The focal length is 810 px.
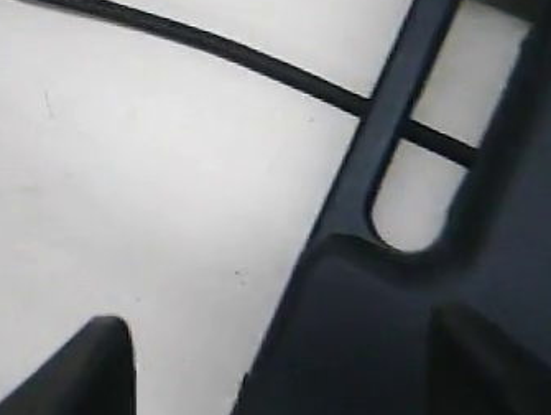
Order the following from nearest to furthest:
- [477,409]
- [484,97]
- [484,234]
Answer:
1. [477,409]
2. [484,234]
3. [484,97]

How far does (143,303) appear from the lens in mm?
301

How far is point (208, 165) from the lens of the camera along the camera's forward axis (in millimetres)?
302

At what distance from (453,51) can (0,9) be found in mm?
177

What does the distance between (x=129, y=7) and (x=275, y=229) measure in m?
0.104

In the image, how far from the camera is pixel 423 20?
23.3 cm

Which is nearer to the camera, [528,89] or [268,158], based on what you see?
[528,89]

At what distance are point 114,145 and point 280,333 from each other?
11.1cm

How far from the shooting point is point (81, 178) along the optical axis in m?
0.308

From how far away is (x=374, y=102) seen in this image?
0.234 m

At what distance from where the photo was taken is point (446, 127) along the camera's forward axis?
0.292 metres

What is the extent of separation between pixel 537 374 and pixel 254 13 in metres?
0.233

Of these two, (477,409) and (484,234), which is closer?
(477,409)

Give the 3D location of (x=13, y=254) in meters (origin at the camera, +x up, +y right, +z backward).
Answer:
(-0.018, -0.100, -0.309)

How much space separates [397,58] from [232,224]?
0.317ft

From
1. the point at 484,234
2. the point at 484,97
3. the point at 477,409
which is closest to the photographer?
the point at 477,409

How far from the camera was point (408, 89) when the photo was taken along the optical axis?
0.232 meters

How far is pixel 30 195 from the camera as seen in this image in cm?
31.0

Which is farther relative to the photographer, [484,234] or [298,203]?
[298,203]

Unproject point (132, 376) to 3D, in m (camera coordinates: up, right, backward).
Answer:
(-0.025, -0.021, -0.119)

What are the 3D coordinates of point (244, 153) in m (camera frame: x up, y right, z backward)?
(0.020, -0.012, -0.301)

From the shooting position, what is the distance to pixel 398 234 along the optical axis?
29.1cm

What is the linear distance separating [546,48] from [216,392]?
6.34 inches
